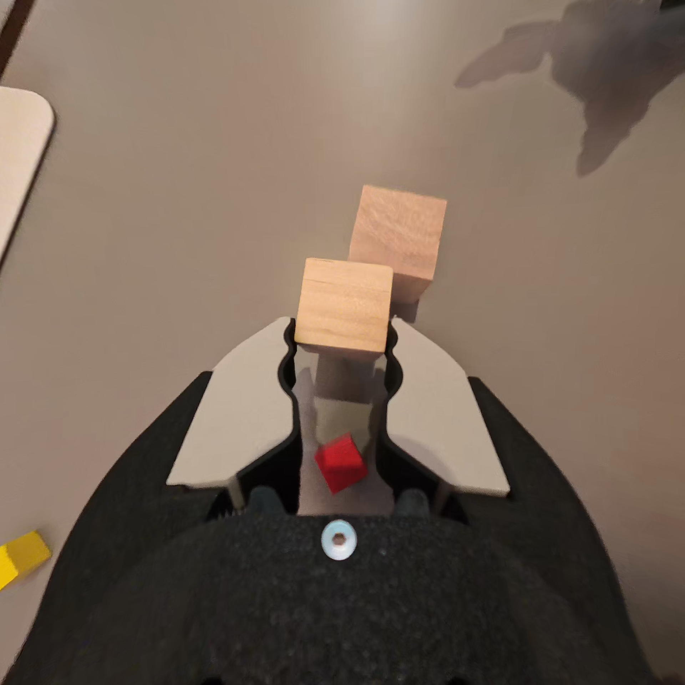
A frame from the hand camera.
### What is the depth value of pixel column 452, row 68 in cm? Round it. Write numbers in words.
twenty-four centimetres

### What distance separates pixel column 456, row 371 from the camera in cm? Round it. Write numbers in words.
nine centimetres

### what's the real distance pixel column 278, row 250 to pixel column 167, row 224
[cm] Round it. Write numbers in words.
nine centimetres

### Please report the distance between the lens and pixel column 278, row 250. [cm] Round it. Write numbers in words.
twenty-two centimetres

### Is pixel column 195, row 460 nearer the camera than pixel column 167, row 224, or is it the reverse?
pixel column 195, row 460

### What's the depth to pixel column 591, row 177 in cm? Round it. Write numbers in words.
twenty-three centimetres

